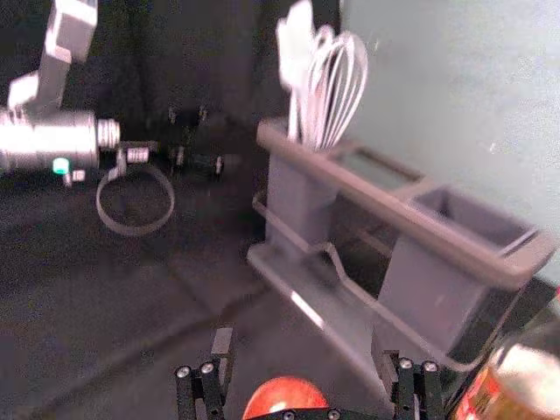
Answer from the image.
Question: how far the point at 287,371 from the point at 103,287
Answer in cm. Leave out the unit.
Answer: 21

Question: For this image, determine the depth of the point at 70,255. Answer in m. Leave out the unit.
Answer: 0.39

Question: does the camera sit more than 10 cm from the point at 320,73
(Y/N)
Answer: Y

